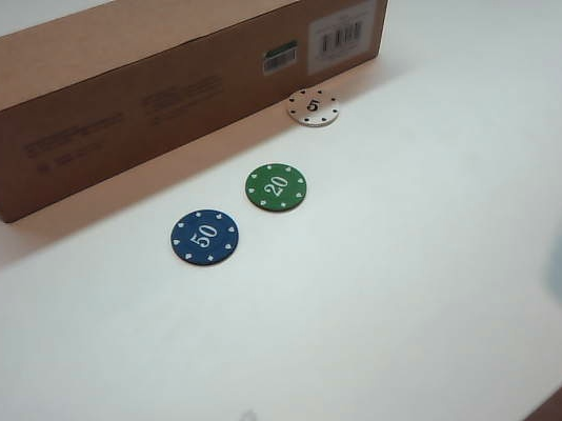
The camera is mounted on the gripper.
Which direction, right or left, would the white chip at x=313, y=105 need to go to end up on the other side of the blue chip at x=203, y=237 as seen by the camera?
Left
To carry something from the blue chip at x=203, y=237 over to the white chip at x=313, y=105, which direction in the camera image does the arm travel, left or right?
Right
